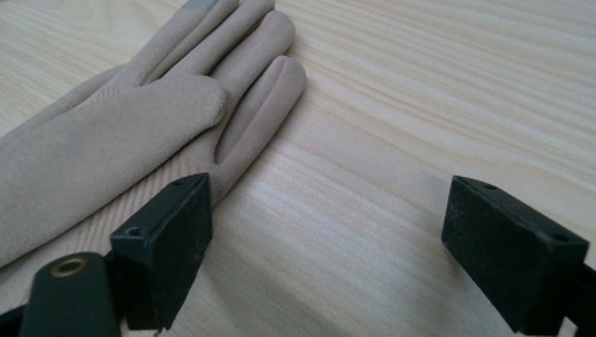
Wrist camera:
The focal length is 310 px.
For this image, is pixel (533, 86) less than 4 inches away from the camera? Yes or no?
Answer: No.
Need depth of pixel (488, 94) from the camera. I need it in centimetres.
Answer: That's 13.6 centimetres.
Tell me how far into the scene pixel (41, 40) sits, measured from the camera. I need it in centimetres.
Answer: 15.3 centimetres, roughly.
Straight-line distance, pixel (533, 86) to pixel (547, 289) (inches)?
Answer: Looks like 4.5 inches.
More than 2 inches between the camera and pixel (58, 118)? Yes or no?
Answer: Yes.
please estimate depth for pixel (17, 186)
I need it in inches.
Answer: That's 3.1 inches.
